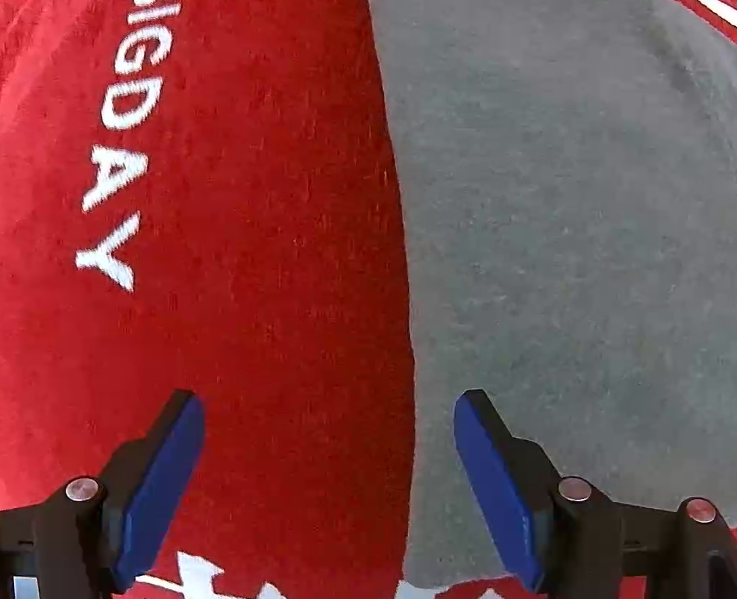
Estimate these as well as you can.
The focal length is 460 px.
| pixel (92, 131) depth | 190mm |
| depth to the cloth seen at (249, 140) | 190mm |
